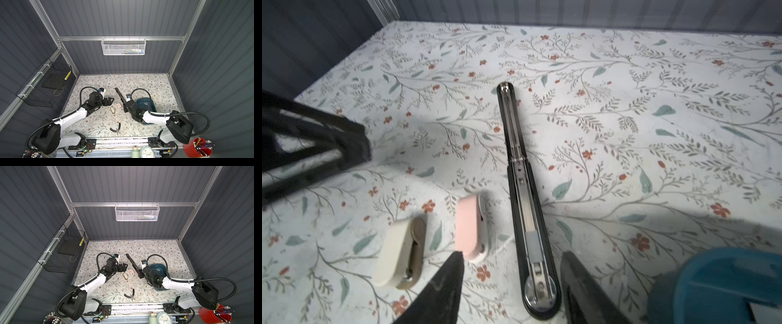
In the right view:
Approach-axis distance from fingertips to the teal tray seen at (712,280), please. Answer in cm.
2.8
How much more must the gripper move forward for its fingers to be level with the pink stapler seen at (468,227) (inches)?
2.7
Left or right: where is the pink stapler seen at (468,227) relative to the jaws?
left
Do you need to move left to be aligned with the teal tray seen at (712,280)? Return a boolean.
False
